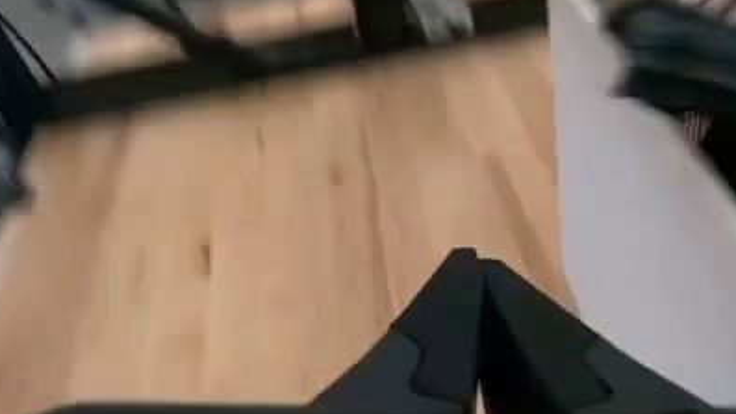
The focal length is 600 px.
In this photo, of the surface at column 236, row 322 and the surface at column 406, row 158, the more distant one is the surface at column 406, row 158.
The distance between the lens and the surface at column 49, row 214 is 0.530 metres.
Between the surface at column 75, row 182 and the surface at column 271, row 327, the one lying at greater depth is the surface at column 75, row 182.
